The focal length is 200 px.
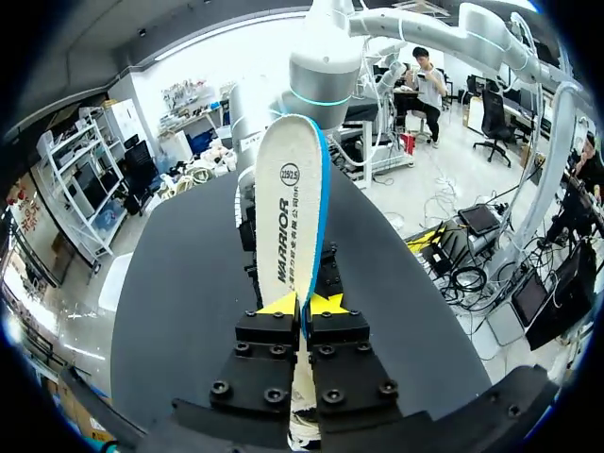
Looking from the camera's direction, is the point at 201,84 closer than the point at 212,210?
No

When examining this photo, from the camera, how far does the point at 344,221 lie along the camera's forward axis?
39.3cm

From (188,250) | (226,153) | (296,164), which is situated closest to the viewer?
(296,164)

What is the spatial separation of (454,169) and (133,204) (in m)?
4.409

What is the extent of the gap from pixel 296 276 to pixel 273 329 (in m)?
0.038

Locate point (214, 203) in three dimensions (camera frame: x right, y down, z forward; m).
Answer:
(-0.260, -0.055, 0.541)

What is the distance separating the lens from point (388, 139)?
1.583 metres

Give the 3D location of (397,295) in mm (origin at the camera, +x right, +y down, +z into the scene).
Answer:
(140, 110, 261)

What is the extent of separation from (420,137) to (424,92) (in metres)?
0.731

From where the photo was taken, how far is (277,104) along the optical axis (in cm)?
27.4

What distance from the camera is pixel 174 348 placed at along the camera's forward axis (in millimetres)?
245

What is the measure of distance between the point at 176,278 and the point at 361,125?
2232mm

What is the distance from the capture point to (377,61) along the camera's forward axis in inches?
37.75

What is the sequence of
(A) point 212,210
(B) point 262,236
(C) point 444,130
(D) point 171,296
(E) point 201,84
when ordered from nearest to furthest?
(B) point 262,236
(D) point 171,296
(A) point 212,210
(C) point 444,130
(E) point 201,84

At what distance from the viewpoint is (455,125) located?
2.606 m

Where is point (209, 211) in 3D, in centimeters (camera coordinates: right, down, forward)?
(-26.7, -2.9, 51.9)

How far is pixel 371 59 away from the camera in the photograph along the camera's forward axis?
94.3cm

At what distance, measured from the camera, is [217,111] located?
130.77 inches

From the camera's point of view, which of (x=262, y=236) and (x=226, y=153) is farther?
(x=226, y=153)

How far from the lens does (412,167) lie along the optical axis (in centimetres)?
181.7

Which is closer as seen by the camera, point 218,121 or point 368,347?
point 368,347

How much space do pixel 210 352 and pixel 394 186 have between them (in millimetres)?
1780

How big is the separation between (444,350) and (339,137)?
2.102 metres
